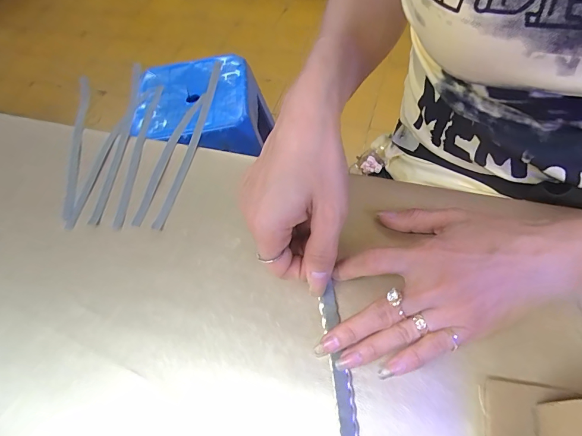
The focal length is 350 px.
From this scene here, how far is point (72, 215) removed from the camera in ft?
1.077

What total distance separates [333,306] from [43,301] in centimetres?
22.0

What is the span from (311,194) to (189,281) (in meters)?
0.128

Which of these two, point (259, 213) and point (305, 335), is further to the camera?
point (305, 335)

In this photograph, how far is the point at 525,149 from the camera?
9.12 inches

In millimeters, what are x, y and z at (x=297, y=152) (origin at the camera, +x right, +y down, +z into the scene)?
(5, -39, 211)

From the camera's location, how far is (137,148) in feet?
1.170

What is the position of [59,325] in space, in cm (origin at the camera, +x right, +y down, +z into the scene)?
(-16.5, 7.8, 27.7)

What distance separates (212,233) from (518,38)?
0.245m

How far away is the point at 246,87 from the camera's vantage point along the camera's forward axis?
0.814m

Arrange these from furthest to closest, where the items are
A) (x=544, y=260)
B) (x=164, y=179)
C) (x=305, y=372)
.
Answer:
(x=164, y=179)
(x=305, y=372)
(x=544, y=260)

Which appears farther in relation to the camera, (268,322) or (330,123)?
(268,322)

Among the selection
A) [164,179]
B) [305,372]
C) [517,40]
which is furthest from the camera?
[164,179]

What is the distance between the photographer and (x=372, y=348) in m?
0.214

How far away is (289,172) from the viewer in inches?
8.32

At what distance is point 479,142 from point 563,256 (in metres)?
0.113

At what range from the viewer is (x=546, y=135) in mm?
227

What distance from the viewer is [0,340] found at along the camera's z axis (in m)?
0.280

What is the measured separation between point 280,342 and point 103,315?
0.136 metres

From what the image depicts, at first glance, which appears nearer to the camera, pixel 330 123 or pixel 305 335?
pixel 330 123

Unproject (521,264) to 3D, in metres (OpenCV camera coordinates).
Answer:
(0.139, 0.028, 0.195)

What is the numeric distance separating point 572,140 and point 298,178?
190 millimetres

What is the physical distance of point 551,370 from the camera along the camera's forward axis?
199 mm
